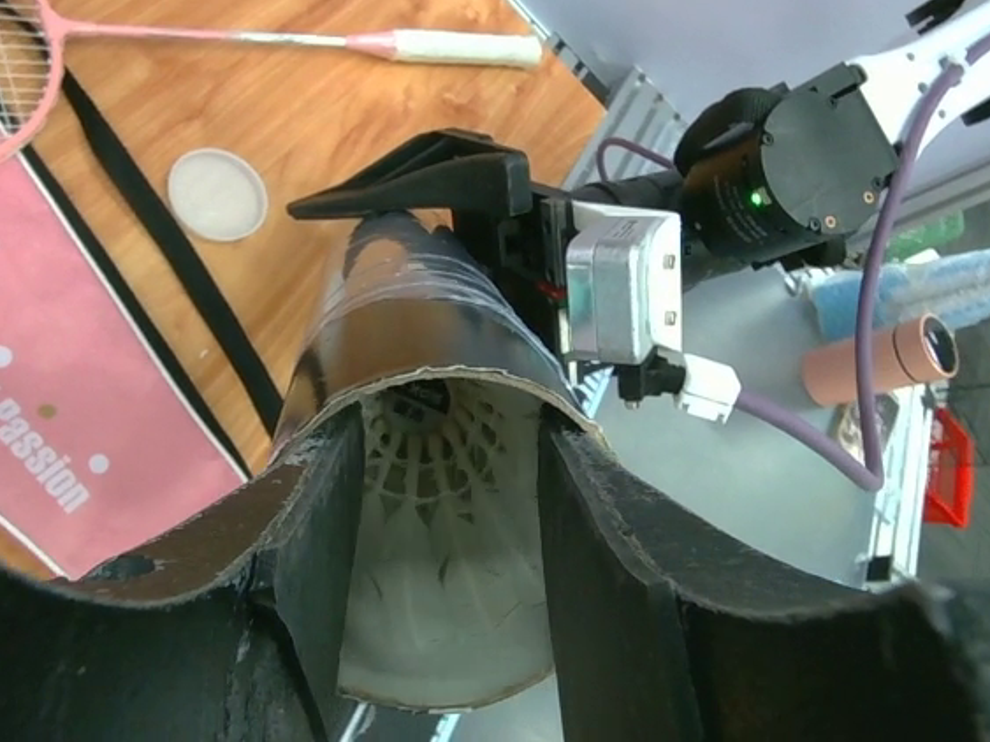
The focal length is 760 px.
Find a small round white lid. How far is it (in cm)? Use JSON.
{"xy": [217, 192], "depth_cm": 50.7}
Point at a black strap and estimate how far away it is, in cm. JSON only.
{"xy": [109, 152], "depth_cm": 46.4}
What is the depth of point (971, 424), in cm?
285.8
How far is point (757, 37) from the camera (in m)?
0.749
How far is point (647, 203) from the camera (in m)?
0.335
